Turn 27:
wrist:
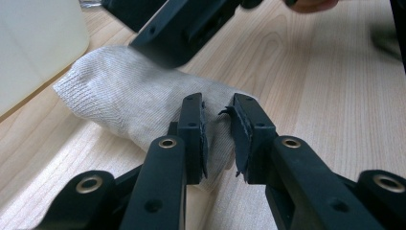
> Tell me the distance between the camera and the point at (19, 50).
Roughly 4.4 in.
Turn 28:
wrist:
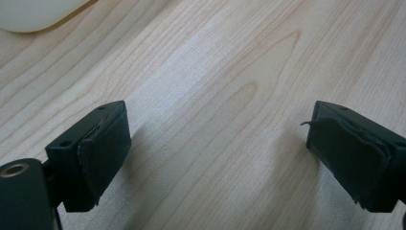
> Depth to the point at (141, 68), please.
Roughly 4.6 in.
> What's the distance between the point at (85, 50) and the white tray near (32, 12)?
Roughly 1.7 in.
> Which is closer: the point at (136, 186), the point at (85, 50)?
The point at (136, 186).
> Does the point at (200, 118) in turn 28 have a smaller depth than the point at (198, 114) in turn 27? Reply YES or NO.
NO.
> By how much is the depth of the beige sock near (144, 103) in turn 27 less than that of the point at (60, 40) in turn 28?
1.2 in.
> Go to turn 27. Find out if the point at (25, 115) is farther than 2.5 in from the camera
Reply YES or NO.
YES.
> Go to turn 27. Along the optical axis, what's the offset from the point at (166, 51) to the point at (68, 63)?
Roughly 2.5 in.
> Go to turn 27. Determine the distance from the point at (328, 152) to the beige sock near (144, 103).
Roughly 4.6 in.
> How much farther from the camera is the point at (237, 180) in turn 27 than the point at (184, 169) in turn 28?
0.8 in.
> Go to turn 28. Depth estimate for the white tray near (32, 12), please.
Roughly 5.0 in.
